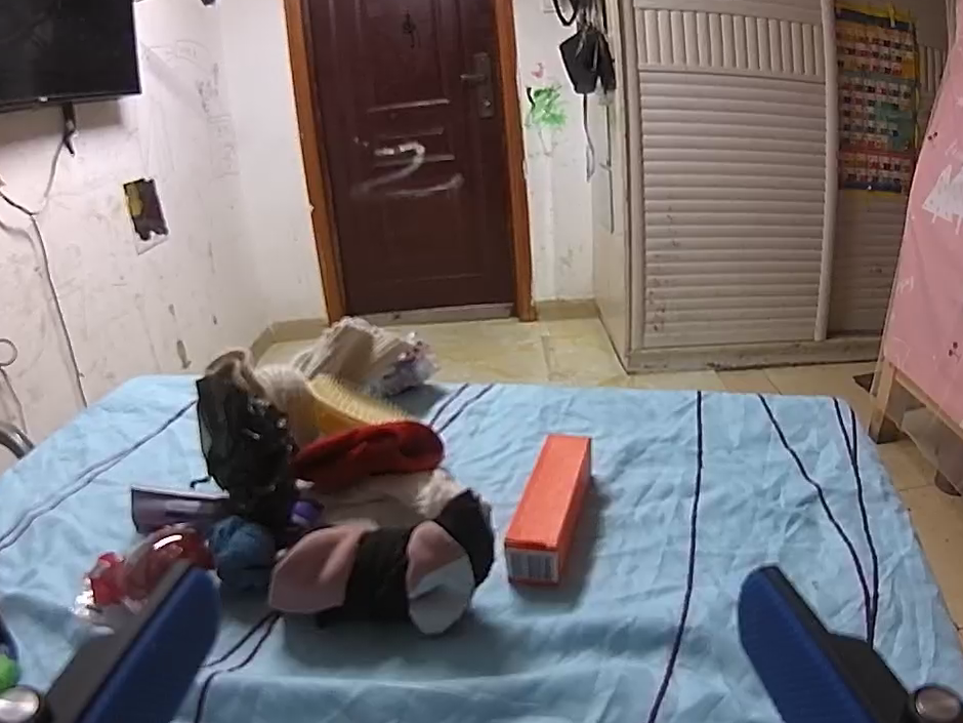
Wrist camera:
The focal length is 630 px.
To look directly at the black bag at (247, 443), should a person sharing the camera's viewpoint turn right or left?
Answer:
Left
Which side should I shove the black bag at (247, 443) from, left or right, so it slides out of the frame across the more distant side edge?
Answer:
Left
